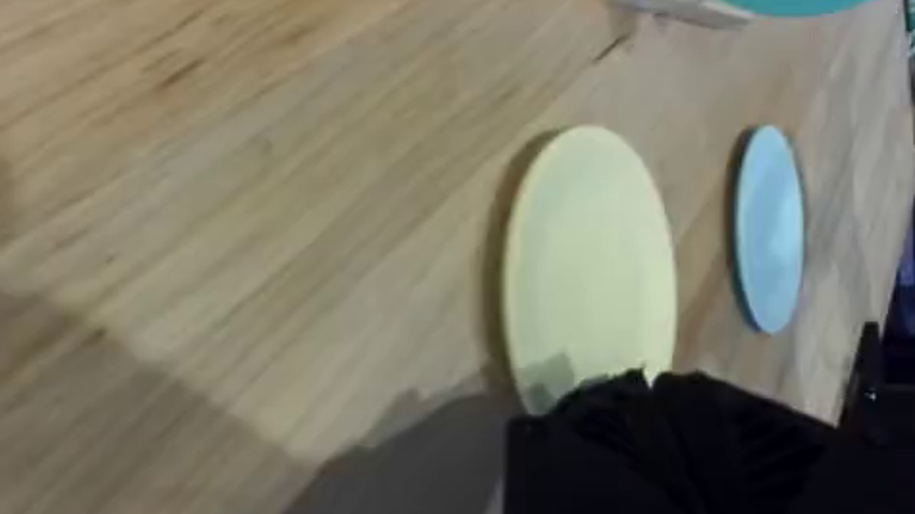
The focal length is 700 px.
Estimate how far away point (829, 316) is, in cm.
54.1
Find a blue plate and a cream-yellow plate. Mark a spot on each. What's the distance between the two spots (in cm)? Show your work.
Blue plate: at (771, 191), depth: about 39.9 cm
Cream-yellow plate: at (586, 255), depth: about 24.2 cm
Offset in the image plane: about 13.8 cm
Depth offset = 39.9 - 24.2 = 15.7 cm
Straight-line distance = sqrt(offset in the image plane^2 + depth offset^2) = sqrt(13.8^2 + 15.7^2) = 20.9 cm
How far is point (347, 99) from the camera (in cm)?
16.1
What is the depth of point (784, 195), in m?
0.417
